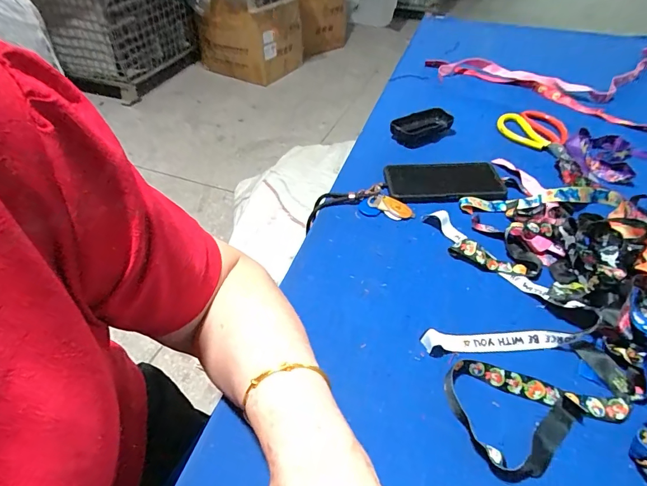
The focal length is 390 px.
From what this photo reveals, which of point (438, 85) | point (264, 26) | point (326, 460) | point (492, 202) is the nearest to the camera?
point (326, 460)

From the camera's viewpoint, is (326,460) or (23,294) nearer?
(23,294)

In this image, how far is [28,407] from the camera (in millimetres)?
206

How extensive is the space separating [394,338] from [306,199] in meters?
0.858

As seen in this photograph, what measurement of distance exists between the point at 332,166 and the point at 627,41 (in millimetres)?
900

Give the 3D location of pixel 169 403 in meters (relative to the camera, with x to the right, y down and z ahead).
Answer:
(-0.182, 0.190, 0.464)

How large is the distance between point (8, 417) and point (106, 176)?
138 millimetres

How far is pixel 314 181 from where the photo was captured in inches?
50.92

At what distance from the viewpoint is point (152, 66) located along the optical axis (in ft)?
7.375

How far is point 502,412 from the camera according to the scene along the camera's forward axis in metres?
0.343

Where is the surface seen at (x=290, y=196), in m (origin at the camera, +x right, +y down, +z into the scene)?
(-0.100, -0.143, 1.200)

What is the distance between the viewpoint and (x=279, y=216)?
1184mm

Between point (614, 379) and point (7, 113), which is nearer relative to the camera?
point (7, 113)

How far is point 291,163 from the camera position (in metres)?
1.435

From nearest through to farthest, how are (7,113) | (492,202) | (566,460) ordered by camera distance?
(7,113) < (566,460) < (492,202)

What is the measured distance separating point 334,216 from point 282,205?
0.673 m

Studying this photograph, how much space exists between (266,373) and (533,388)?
0.804 ft

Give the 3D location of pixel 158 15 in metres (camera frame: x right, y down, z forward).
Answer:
(-0.925, -1.274, 2.204)

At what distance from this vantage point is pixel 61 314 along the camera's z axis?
22.0 cm

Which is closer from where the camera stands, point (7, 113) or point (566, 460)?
point (7, 113)

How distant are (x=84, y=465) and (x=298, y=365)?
5.45 inches

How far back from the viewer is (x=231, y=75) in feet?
8.453

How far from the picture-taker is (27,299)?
206 millimetres
